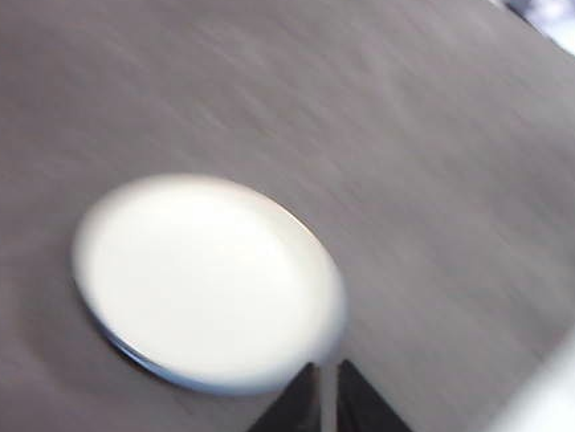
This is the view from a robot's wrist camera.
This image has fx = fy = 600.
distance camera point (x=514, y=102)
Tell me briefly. It's roughly 85.8cm from the lens.
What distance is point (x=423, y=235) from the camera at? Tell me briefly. The depth is 61.8cm.
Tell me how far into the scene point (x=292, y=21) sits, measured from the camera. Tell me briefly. 89.3cm or so.
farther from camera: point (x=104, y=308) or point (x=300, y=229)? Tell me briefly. That's point (x=300, y=229).
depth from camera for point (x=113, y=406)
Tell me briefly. I'd estimate 43.0cm.
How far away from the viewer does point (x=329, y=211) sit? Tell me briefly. Approximately 61.5cm.
